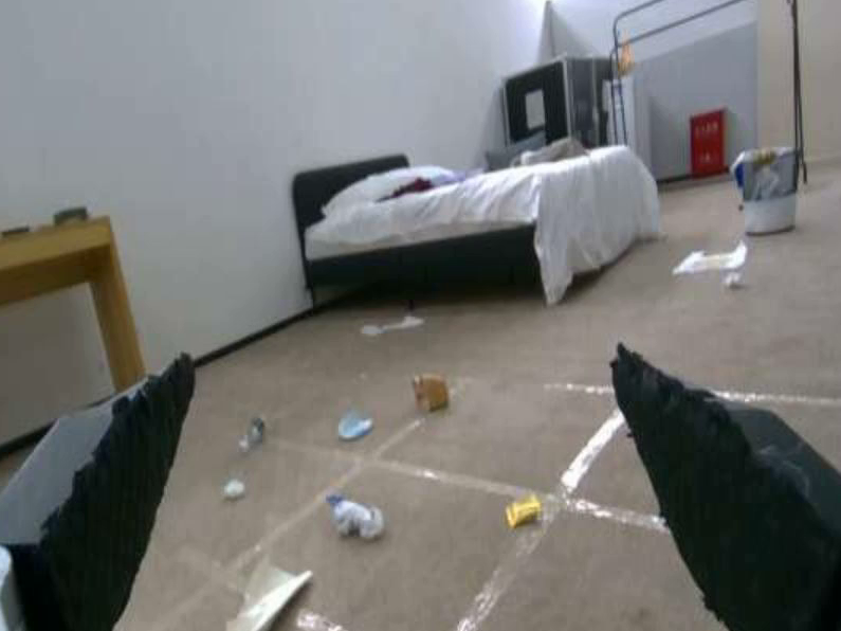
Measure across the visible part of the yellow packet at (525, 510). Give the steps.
Physical span ≈ 8.3 cm
Edges: (506, 519), (541, 504)
Span in pixels = sqrt((541 - 506)^2 + (519 - 504)^2) = 38 px
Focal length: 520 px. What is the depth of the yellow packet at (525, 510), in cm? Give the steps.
Depth = focal length * physical span / span in pixels = 520 * 8.3 / 38 = 113.6 cm
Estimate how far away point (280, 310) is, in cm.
390.1
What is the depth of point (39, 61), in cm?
272.4
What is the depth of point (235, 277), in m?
3.616
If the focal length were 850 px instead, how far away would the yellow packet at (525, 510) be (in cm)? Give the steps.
Depth = focal length * physical span / span in pixels = 850 * 8.3 / 38 = 185.7 cm
